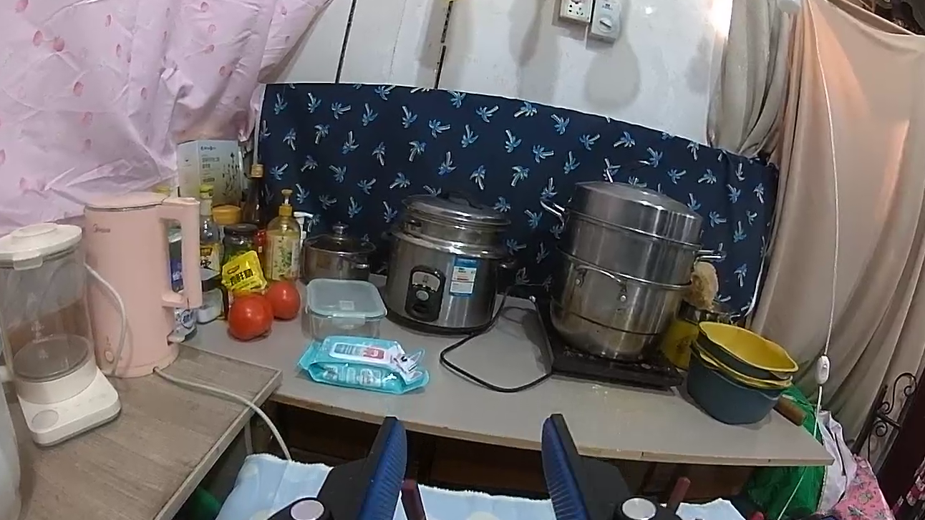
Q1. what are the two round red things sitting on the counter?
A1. they look like tomatoes.

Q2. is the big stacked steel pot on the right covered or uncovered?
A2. it's covered with a lid.

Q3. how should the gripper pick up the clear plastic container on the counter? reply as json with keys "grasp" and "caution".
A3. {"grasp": "close the jaws on two opposite sides of the body and keep it level", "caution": "use light force so the plastic doesn't flex and the lid doesn't pop off"}

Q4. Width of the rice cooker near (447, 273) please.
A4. 22.8 cm

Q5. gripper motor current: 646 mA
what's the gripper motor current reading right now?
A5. the gripper motor current reads 646 mA.

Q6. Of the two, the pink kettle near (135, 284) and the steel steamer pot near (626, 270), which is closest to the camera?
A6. the pink kettle

